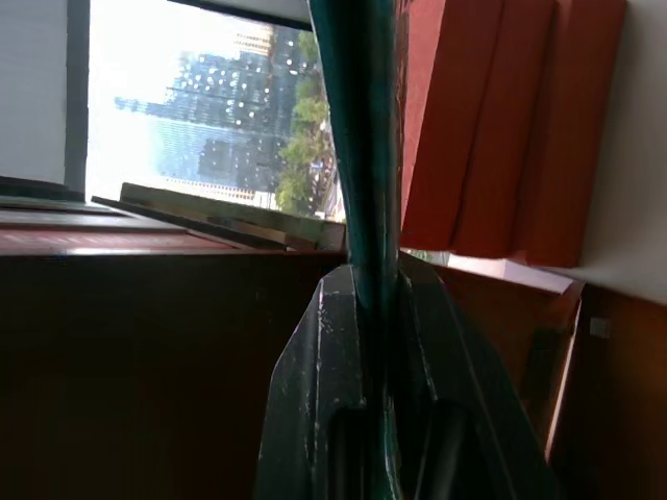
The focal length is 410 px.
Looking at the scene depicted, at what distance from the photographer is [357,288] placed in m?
0.072

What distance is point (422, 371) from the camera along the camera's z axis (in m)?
0.061

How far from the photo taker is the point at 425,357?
0.062m

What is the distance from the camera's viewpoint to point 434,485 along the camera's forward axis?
6.2 cm

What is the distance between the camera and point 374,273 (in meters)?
0.068

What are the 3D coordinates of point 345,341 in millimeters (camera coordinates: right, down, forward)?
(2, 14, 66)

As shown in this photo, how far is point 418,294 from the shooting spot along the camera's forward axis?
7.3 cm

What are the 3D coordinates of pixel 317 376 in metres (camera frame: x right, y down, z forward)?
(-0.002, 0.019, 0.062)

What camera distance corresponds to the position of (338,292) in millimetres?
77

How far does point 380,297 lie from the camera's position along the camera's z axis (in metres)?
0.071

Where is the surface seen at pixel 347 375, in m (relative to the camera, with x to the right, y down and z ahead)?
(0.002, 0.018, 0.061)

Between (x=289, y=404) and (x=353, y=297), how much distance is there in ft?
0.075

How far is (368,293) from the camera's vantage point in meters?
0.071

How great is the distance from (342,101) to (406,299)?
3.5cm
